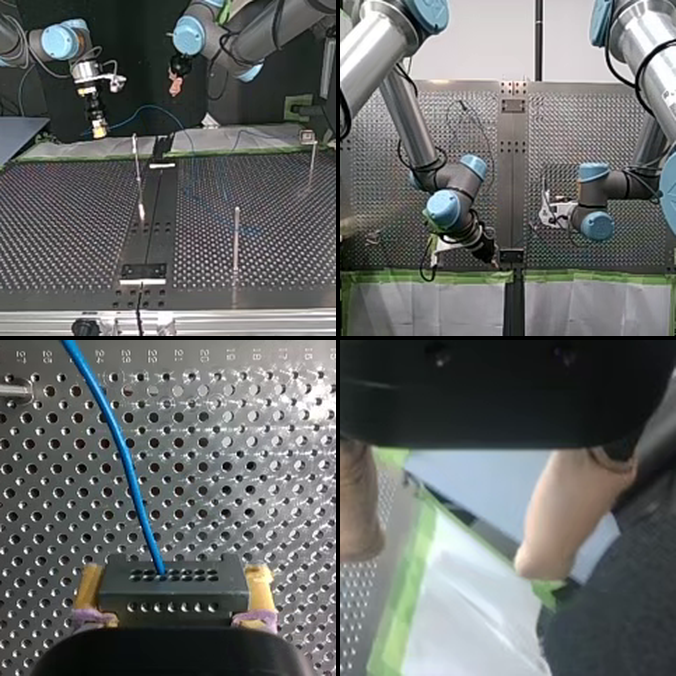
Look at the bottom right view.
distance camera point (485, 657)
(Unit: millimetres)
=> 802
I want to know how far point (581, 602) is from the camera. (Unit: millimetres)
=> 1000
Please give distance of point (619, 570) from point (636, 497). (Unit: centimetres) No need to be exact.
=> 55
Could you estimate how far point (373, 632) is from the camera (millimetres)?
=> 646
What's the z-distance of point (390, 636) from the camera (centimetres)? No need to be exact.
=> 66
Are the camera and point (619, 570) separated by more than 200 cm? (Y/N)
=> N
